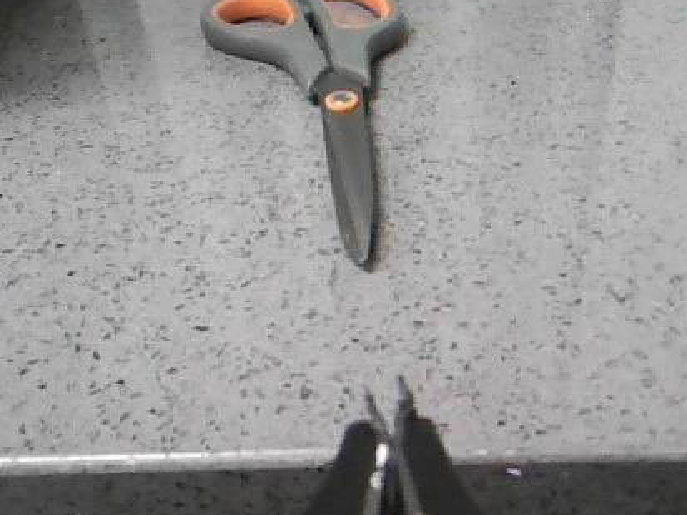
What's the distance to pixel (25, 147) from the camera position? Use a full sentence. Relative to the camera, pixel (25, 147) sits at a depth of 279 mm.
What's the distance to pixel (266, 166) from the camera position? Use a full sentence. Relative to the camera, pixel (266, 166) sits at a depth of 261 mm.
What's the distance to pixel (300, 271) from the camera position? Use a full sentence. Relative to the camera, pixel (300, 271) sits at a depth of 217 mm.
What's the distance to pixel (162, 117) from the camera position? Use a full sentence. Relative to the camera, pixel (162, 117) sits at a depth of 291 mm.
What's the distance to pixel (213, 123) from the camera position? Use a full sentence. Relative to the camera, pixel (213, 123) sits at a depth of 285 mm.
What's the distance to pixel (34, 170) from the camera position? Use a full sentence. Relative to the camera, pixel (34, 170) sits at a depth of 267 mm.
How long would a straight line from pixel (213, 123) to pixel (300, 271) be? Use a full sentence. The estimated distance from pixel (300, 271) to pixel (213, 123) is 90 mm.
